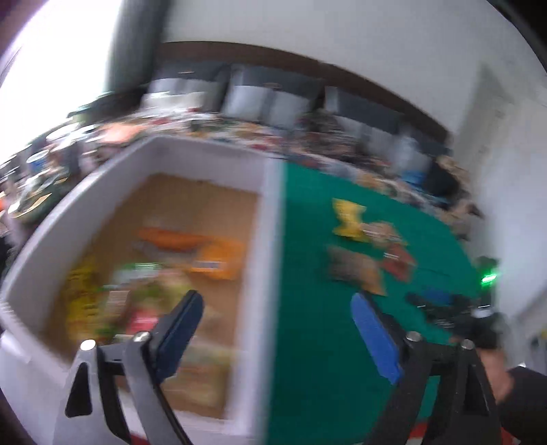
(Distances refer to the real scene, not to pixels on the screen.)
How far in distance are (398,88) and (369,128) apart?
0.525 metres

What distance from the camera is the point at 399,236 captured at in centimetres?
50.2

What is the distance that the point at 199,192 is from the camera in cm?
43.5

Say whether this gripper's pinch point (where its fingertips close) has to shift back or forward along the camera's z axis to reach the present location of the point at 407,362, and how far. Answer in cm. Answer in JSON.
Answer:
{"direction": "back", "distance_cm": 7.2}

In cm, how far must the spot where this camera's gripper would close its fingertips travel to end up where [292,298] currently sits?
19.2

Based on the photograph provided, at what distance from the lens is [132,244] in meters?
0.290

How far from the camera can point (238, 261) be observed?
33.3 centimetres

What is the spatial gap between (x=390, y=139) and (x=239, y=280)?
1480 millimetres

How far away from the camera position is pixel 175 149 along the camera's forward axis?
16.61 inches

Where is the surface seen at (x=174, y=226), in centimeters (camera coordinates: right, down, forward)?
(-18.2, -1.6, 34.6)

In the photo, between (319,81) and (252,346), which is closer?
(252,346)

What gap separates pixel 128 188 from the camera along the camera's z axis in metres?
0.350

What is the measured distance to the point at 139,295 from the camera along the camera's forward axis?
0.731 feet

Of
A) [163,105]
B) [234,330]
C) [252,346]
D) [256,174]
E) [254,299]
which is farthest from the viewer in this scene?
[163,105]

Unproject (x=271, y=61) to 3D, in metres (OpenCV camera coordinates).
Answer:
(-0.034, -1.193, 1.084)

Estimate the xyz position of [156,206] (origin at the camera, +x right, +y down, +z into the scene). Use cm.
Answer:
(-23.8, -5.8, 36.8)

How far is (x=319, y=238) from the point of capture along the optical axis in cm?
43.0

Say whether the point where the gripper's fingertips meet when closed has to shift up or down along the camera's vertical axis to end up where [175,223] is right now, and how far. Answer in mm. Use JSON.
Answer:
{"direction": "up", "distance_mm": 58}

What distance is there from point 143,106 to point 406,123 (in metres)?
1.948

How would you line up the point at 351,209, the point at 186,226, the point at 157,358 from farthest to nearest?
the point at 351,209
the point at 186,226
the point at 157,358

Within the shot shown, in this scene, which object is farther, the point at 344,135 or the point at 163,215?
the point at 344,135

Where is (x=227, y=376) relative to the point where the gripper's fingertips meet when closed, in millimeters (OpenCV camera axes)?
(-56, 128, 71)

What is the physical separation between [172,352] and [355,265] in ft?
1.234

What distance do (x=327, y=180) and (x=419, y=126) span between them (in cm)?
134.2

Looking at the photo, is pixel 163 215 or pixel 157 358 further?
pixel 163 215

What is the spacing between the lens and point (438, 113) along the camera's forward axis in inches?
46.44

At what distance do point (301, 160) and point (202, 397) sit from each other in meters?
0.934
